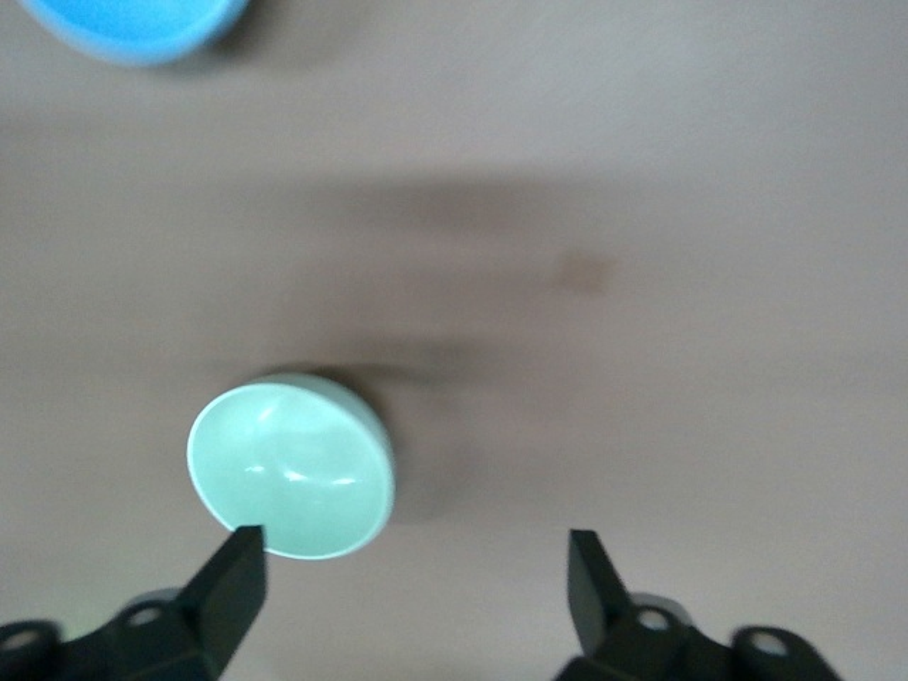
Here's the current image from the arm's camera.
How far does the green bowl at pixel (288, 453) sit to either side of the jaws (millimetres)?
106 to the left
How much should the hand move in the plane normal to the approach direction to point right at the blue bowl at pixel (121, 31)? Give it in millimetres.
163 to the left, 207 up
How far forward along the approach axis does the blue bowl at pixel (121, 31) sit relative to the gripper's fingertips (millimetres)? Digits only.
146
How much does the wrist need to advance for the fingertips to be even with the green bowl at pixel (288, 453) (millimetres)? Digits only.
218
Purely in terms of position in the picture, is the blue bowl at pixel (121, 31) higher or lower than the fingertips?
higher
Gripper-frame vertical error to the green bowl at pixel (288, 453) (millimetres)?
43 down
